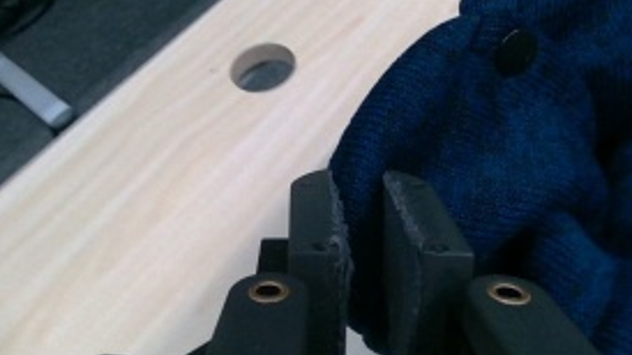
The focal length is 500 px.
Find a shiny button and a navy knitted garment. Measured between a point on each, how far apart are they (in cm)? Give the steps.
Shiny button: pixel (515, 54), depth ~ 11.1 cm
Navy knitted garment: pixel (536, 107), depth ~ 11.2 cm
Gap in the image plane ~ 1.3 cm
Depth gap = 11.2 - 11.1 = 0.1 cm
Distance = sqrt(gap in the image plane**2 + depth gap**2) = sqrt(1.3**2 + 0.1**2) = 1.3 cm
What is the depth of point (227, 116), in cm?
35.5
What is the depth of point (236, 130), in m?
0.347
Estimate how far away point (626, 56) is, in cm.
12.7
